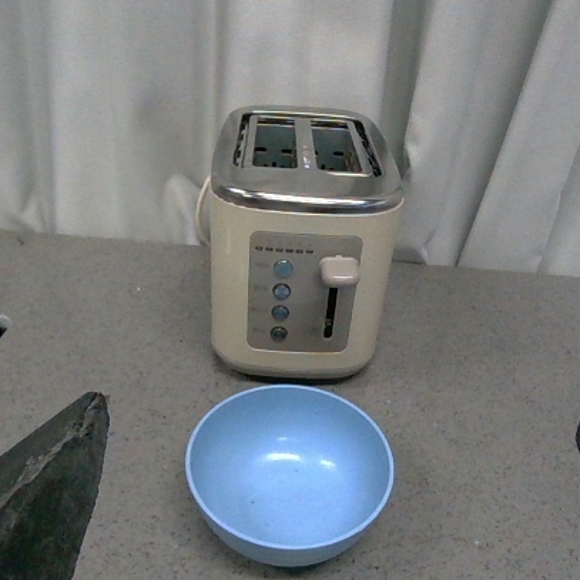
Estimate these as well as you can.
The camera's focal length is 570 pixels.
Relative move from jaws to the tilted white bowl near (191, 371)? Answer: I don't see the tilted white bowl anywhere in the frame.
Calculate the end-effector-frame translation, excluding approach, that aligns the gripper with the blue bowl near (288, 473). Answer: Aligning the claw with the blue bowl near (288, 473) in the end effector's frame takes 0.7 centimetres to the left and 25.3 centimetres down.
